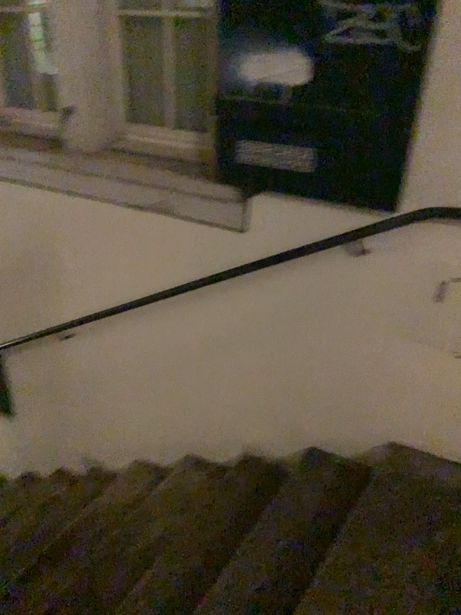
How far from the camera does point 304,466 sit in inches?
78.9

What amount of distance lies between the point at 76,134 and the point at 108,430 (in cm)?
146

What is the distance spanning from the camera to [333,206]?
63.2 inches

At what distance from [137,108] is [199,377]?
3.80 ft

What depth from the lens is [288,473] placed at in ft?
6.66

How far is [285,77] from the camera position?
1.48 m

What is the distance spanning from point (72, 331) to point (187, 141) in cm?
108

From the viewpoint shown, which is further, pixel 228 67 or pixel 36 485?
pixel 36 485

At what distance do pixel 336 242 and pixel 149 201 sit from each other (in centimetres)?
74

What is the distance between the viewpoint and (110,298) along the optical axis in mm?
2250

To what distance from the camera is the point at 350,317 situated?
175 centimetres

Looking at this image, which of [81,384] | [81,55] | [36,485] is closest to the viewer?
[81,55]

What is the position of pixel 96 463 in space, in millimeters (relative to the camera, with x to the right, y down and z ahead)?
(-726, 884, 2768)

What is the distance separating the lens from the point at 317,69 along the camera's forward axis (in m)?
1.43

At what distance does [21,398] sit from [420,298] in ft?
7.41

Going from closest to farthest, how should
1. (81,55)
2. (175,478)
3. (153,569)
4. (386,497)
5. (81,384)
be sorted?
(386,497), (153,569), (81,55), (175,478), (81,384)

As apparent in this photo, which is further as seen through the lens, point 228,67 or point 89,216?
point 89,216

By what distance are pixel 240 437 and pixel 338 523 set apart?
0.61 m

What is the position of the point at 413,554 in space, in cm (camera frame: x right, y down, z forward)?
(53, 74, 148)

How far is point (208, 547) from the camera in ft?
6.10

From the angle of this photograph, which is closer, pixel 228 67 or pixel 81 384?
pixel 228 67

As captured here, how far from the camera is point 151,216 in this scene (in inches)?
78.4

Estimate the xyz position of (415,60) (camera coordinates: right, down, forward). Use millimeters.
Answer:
(496, -642, 1360)
